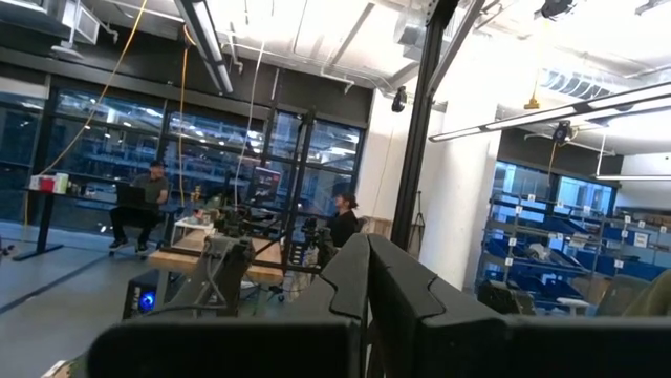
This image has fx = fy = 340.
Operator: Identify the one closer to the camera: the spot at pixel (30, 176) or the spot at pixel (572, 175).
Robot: spot at pixel (30, 176)
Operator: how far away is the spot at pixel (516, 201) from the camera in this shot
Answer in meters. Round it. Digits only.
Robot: 4.0
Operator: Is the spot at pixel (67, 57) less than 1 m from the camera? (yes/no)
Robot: No.
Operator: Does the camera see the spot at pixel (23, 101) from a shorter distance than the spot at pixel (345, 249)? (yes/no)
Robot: No.
